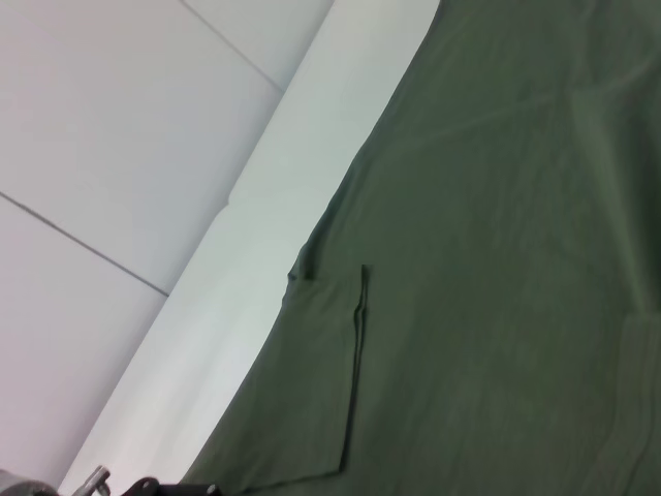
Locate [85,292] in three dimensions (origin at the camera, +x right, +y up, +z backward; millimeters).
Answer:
(-342, -58, -859)

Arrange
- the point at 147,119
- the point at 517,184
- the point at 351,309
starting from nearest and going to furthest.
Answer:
the point at 517,184
the point at 351,309
the point at 147,119

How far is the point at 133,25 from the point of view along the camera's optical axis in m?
0.90

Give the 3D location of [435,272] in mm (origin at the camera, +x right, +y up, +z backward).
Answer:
(74, -16, -464)

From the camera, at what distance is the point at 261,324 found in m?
0.64

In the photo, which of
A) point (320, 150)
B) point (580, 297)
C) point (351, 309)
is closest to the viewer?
point (580, 297)

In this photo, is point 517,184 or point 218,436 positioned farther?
point 218,436

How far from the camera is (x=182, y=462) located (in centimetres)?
60.6

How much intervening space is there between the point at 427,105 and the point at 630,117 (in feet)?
0.82

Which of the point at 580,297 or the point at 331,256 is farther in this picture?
the point at 331,256

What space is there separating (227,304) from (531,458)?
0.47 m

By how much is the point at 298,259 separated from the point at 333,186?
11.4 cm

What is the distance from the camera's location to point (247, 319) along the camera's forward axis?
0.67m

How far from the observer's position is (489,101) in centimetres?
53.9

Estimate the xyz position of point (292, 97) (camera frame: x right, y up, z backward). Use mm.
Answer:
(-68, 240, -981)

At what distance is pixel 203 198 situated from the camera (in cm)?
96.2

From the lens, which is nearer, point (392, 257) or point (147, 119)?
point (392, 257)

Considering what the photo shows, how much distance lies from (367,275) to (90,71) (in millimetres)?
559

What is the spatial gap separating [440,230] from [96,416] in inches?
23.75

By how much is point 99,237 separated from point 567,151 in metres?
0.66

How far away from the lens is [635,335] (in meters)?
0.31

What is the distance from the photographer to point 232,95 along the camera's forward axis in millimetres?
992

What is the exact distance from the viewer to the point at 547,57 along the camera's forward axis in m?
0.51
